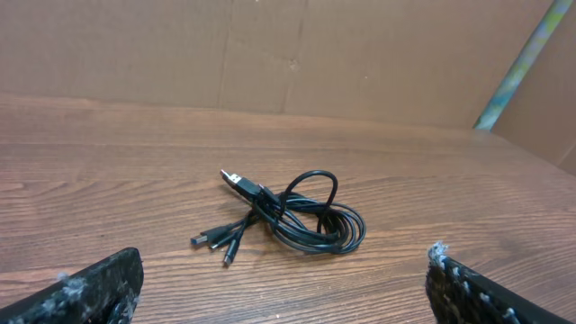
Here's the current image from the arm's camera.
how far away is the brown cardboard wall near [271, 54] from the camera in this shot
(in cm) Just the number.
59.2

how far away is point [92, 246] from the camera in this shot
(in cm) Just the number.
27.3

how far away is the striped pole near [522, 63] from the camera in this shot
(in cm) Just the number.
85.9

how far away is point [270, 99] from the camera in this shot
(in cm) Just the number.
64.3

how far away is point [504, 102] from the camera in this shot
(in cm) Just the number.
93.0

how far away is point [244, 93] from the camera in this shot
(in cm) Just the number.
61.5

